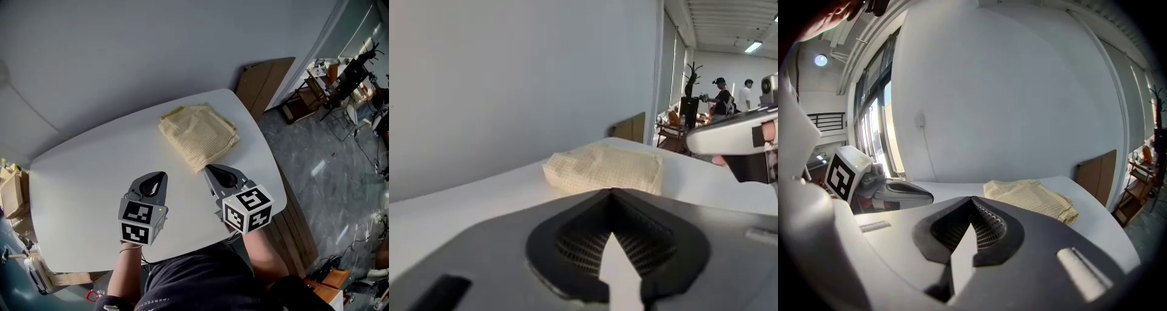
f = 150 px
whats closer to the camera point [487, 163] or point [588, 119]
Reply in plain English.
Point [487, 163], by the look of it.

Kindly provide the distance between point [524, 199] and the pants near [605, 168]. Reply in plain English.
Estimated: 17.9 centimetres.

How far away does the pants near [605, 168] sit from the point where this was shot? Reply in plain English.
Estimated at 31.3 centimetres.

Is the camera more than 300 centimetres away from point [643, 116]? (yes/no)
No.

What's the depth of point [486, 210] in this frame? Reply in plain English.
28.1 centimetres.

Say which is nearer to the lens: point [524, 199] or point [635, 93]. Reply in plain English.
Point [524, 199] is nearer.

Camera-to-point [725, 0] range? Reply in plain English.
That's 86.2 centimetres.

